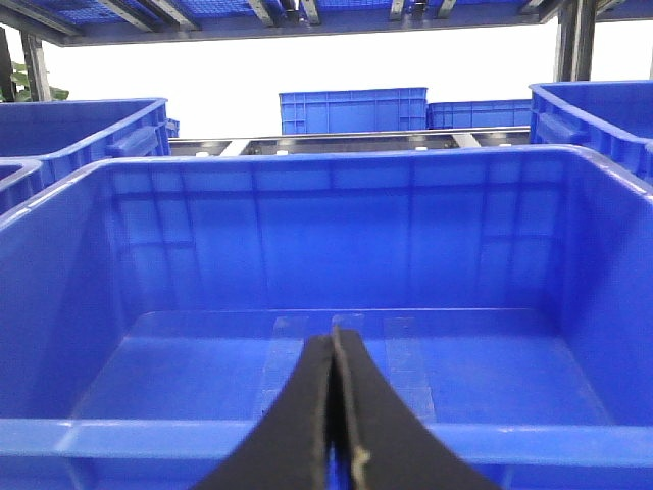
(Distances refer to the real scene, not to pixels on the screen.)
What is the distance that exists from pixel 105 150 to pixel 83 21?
1633 millimetres

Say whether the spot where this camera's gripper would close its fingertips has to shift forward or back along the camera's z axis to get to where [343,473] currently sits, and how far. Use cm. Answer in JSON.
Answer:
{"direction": "back", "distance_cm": 2.2}

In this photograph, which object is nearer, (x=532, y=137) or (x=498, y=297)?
(x=498, y=297)

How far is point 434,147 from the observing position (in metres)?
1.107

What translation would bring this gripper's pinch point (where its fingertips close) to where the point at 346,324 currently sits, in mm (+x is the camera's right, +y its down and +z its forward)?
(19, 55, 363)

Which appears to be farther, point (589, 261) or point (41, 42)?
point (41, 42)

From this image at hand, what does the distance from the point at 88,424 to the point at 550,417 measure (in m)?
0.325

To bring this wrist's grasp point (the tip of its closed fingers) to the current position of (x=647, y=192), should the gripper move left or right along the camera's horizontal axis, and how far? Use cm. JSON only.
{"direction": "right", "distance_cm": 20.7}

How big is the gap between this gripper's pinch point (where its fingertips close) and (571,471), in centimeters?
9.2

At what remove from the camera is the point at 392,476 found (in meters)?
0.063

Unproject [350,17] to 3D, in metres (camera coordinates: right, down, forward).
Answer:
(0.101, -0.798, 1.875)

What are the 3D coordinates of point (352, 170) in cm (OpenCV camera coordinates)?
(2.6, -5.4, 43.9)

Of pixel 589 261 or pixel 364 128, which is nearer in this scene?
pixel 589 261

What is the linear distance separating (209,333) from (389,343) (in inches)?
6.67

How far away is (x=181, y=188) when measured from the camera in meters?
0.455

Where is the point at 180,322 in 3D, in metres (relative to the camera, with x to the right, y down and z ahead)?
(-0.141, 0.088, 0.497)

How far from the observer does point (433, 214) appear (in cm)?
45.2

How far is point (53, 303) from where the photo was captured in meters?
0.372

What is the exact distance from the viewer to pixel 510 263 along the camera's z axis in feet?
1.541

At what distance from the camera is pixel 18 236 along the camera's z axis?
1.108 ft

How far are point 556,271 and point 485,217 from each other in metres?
0.080

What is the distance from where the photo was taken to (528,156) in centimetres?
42.9

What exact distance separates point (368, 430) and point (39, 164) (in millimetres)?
472

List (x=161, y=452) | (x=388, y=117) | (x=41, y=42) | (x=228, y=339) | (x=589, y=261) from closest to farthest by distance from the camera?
1. (x=161, y=452)
2. (x=589, y=261)
3. (x=228, y=339)
4. (x=388, y=117)
5. (x=41, y=42)

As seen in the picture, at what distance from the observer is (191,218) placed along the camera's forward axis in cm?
46.7

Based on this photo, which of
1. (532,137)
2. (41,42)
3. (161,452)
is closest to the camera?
(161,452)

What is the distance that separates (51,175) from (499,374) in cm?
43.8
